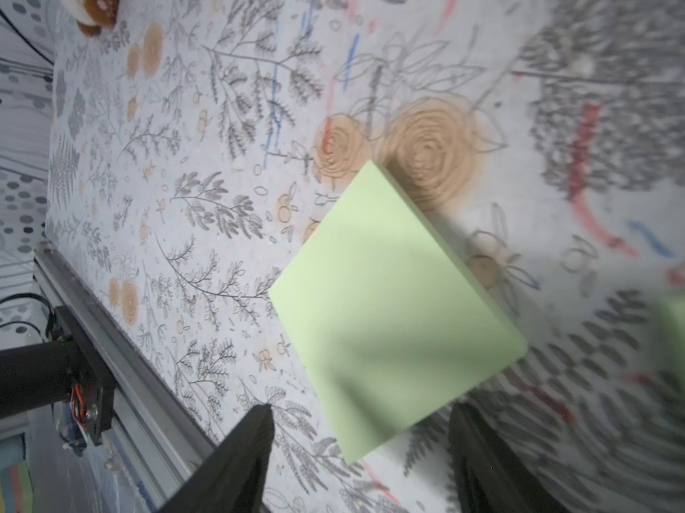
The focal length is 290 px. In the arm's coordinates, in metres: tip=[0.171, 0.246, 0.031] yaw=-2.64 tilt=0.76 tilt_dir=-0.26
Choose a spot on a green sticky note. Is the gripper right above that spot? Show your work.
Green sticky note: pixel (394, 306)
Going straight down, the gripper lands at: (373, 412)
Error right in the image ≈ 0.008 m
Error up in the image ≈ 0.035 m
Image right, in the arm's axes = (cos(yaw), sin(yaw)) = (cos(-2.64), sin(-2.64)) = (-0.877, -0.481)
Image up, in the arm's axes = (-sin(yaw), cos(yaw)) = (0.481, -0.877)
Move = error right · image right + error up · image up = 0.008 · (-0.877, -0.481) + 0.035 · (0.481, -0.877) = (0.010, -0.035) m
Target = tip + move = (0.171, 0.246) + (0.010, -0.035) = (0.181, 0.211) m
Distance to move = √(0.010² + (-0.035)²) = 0.036 m
Lined up (within 0.02 m)? 0.036 ≥ 0.02, so no
